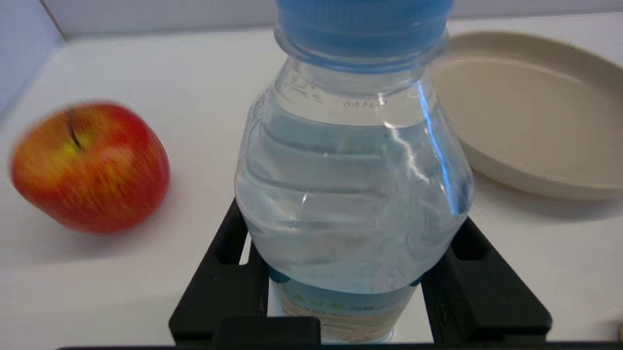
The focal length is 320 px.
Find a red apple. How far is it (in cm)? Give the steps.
Pixel: (89, 171)
Edges: (48, 214), (142, 120)
Size in the image = √((142 - 48)² + (214 - 120)²) = 133 px
Actual size ≈ 7.4 cm
Distance from the camera = focal length × actual size / size in the image = 320 × 7.4 / 133 = 17.8 cm
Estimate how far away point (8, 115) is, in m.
0.291
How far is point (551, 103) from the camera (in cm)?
32.0
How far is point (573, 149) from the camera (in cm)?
27.9
